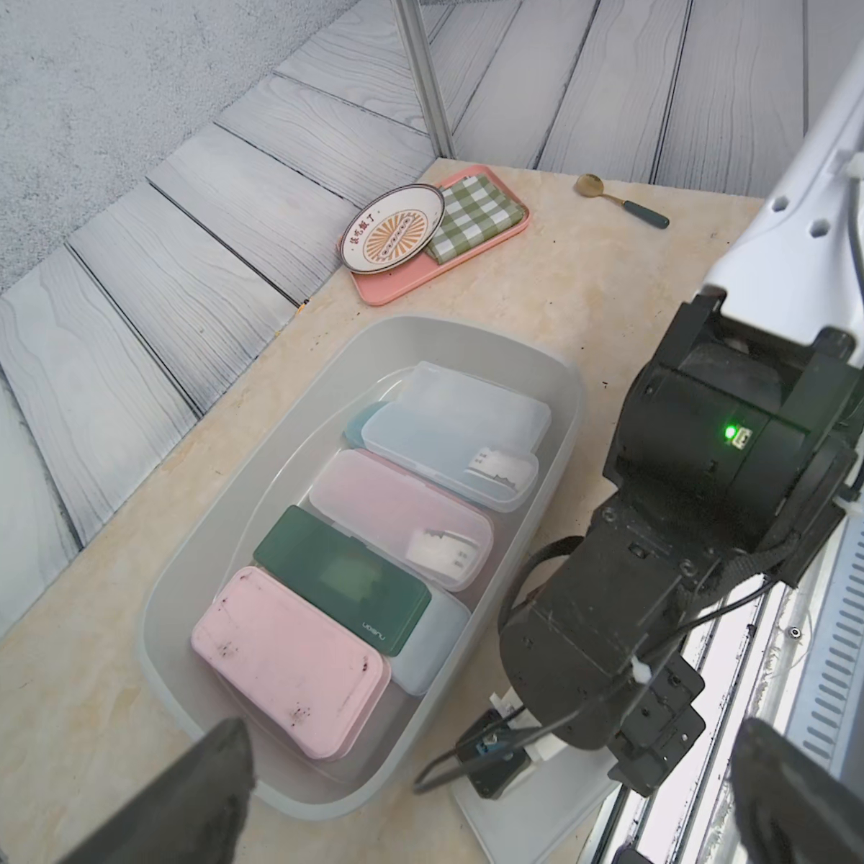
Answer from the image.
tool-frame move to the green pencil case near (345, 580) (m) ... 0.122 left, 0.227 down and 0.301 forward
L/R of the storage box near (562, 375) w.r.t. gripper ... right
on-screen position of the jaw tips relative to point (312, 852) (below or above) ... above
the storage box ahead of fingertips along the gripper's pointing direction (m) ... 0.432
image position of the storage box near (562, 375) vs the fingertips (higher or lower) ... higher
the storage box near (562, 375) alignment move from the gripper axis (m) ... 0.098 right and 0.078 down
